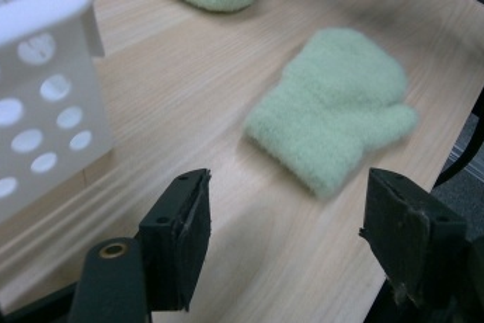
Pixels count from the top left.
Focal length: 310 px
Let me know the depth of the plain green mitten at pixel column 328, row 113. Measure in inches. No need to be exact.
Somewhere near 6 in.
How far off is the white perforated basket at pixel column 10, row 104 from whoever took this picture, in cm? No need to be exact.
Depth: 8 cm.
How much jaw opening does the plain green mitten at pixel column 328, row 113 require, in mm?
My estimate is 69 mm.
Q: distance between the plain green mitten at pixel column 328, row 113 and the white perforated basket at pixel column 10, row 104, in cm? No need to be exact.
It's about 13 cm.
